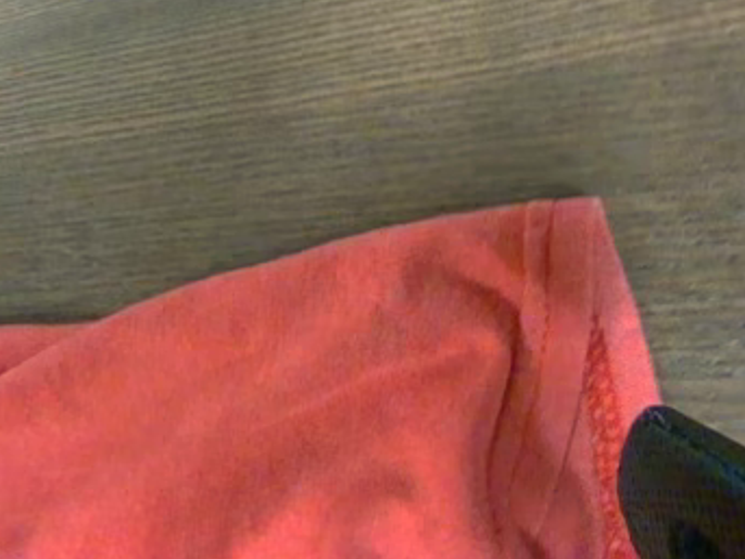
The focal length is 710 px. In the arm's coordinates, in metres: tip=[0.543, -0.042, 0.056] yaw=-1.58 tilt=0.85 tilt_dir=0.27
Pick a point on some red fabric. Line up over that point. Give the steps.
Red fabric: at (352, 412)
Spot straight below the gripper: (383, 450)
Offset right in the picture ~ -0.007 m
Offset up in the picture ~ 0.008 m
Picture right, in the arm's axes = (cos(yaw), sin(yaw)) = (cos(-1.58), sin(-1.58)) = (-0.009, -1.000)
Picture up, in the arm's axes = (-sin(yaw), cos(yaw)) = (1.000, -0.009)
Move = offset right * picture right + offset up * picture up = -0.007 * (-0.009, -1.000) + 0.008 * (1.000, -0.009) = (0.008, 0.007) m
Target = tip + move = (0.543, -0.042) + (0.008, 0.007) = (0.551, -0.035) m
Distance to move = sqrt(0.008**2 + 0.007**2) = 0.011 m
Lined up before the move (within 0.02 m)? 0.011 < 0.02, so yes
